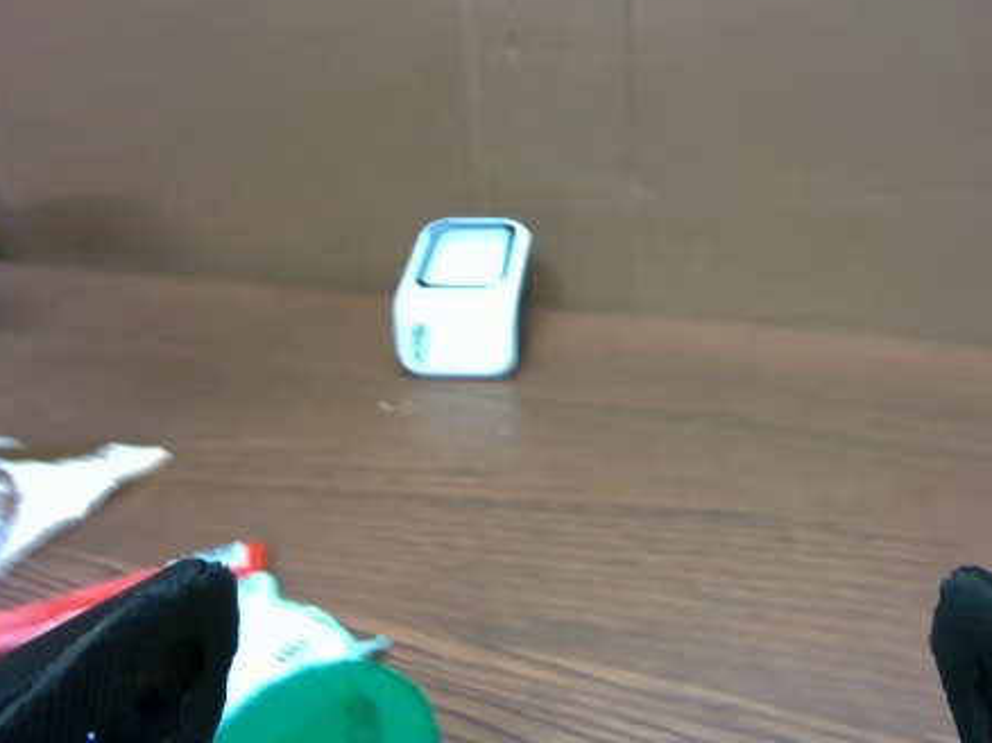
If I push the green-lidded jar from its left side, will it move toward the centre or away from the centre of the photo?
toward the centre

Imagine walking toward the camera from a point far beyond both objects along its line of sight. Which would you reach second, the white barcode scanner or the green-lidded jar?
the green-lidded jar

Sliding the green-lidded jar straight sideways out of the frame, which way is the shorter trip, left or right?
left

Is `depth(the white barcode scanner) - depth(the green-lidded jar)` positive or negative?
positive

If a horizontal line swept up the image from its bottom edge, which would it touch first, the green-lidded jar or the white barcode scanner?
the green-lidded jar

